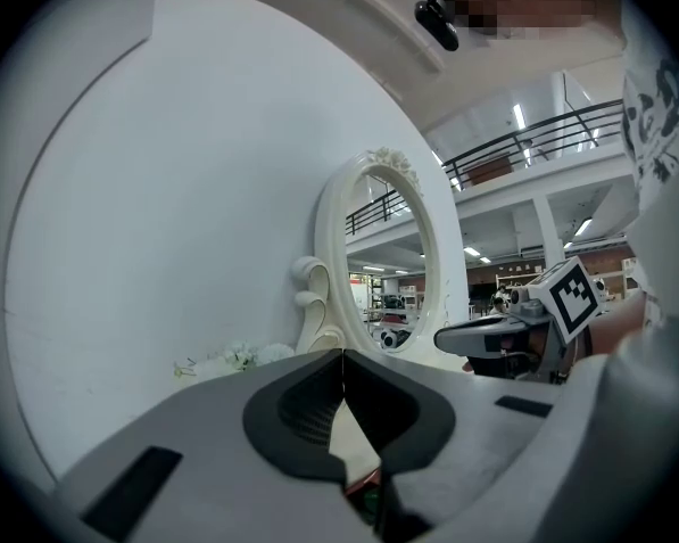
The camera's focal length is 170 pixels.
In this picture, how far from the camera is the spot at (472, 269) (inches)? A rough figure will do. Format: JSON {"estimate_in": 229}
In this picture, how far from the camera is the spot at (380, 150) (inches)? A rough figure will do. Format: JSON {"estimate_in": 18}
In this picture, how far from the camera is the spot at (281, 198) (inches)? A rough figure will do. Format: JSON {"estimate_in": 13}
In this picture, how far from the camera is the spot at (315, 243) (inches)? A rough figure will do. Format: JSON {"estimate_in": 14}
